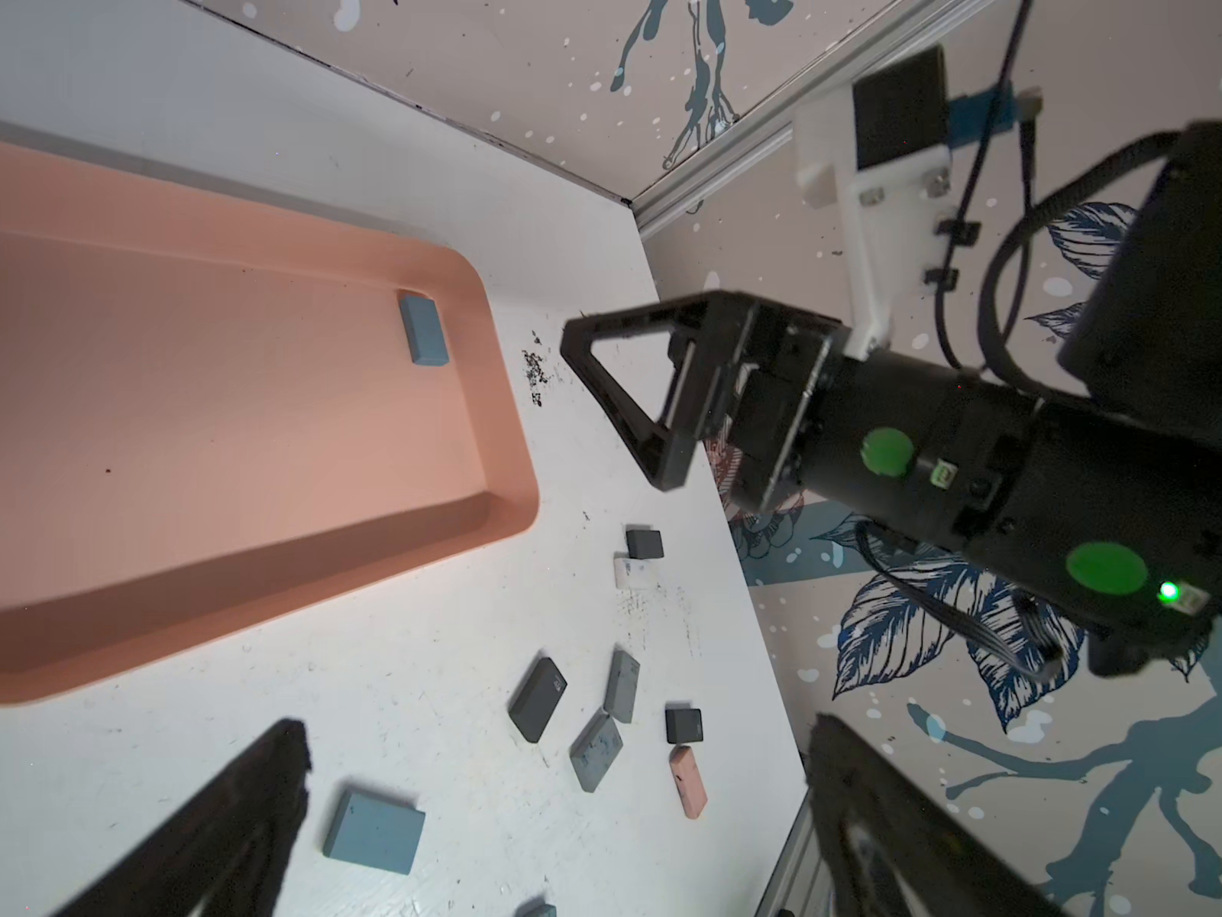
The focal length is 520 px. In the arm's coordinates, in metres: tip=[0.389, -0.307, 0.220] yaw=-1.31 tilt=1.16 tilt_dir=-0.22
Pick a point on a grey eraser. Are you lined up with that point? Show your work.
Grey eraser: at (626, 670)
Where the gripper would land, going straight down: (206, 739)
Offset right in the image ≈ 0.286 m
Offset up in the image ≈ 0.044 m
Image right, in the arm's axes = (cos(yaw), sin(yaw)) = (cos(-1.31), sin(-1.31)) = (0.258, -0.966)
Image up, in the arm's axes = (-sin(yaw), cos(yaw)) = (0.966, 0.258)
Move = offset right × image right + offset up × image up = 0.286 × (0.258, -0.966) + 0.044 × (0.966, 0.258) = (0.116, -0.265) m
New position = tip + move = (0.389, -0.307) + (0.116, -0.265) = (0.505, -0.572) m
Distance to move = √(0.116² + (-0.265)²) = 0.289 m
Lined up (within 0.02 m)? 0.289 ≥ 0.02, so no
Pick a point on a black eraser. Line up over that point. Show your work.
Black eraser: at (544, 685)
Where the gripper would land, going straight down: (206, 739)
Offset right in the image ≈ 0.192 m
Offset up in the image ≈ 0.028 m
Image right, in the arm's axes = (cos(yaw), sin(yaw)) = (cos(-1.31), sin(-1.31)) = (0.258, -0.966)
Image up, in the arm's axes = (-sin(yaw), cos(yaw)) = (0.966, 0.258)
Move = offset right × image right + offset up × image up = 0.192 × (0.258, -0.966) + 0.028 × (0.966, 0.258) = (0.077, -0.178) m
New position = tip + move = (0.389, -0.307) + (0.077, -0.178) = (0.466, -0.485) m
Distance to move = √(0.077² + (-0.178)²) = 0.194 m
Lined up before moving (within 0.02 m)? 0.194 ≥ 0.02, so no
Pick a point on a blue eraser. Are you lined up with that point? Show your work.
Blue eraser: at (417, 310)
Where the gripper would land, going straight down: (206, 739)
Offset right in the image ≈ 0.056 m
Offset up in the image ≈ 0.242 m
Image right, in the arm's axes = (cos(yaw), sin(yaw)) = (cos(-1.31), sin(-1.31)) = (0.258, -0.966)
Image up, in the arm's axes = (-sin(yaw), cos(yaw)) = (0.966, 0.258)
Move = offset right × image right + offset up × image up = 0.056 × (0.258, -0.966) + 0.242 × (0.966, 0.258) = (0.248, 0.008) m
New position = tip + move = (0.389, -0.307) + (0.248, 0.008) = (0.637, -0.299) m
Distance to move = √(0.248² + 0.008²) = 0.248 m
Lined up (within 0.02 m)? 0.248 ≥ 0.02, so no
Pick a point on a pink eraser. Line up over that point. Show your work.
Pink eraser: at (682, 762)
Where the gripper would land, going straight down: (206, 739)
Offset right in the image ≈ 0.360 m
Offset up in the image ≈ -0.019 m
Image right, in the arm's axes = (cos(yaw), sin(yaw)) = (cos(-1.31), sin(-1.31)) = (0.258, -0.966)
Image up, in the arm's axes = (-sin(yaw), cos(yaw)) = (0.966, 0.258)
Move = offset right × image right + offset up × image up = 0.360 × (0.258, -0.966) + (-0.019) × (0.966, 0.258) = (0.075, -0.353) m
New position = tip + move = (0.389, -0.307) + (0.075, -0.353) = (0.464, -0.660) m
Distance to move = √(0.075² + (-0.353)²) = 0.361 m
Lined up before moving (within 0.02 m)? 0.361 ≥ 0.02, so no
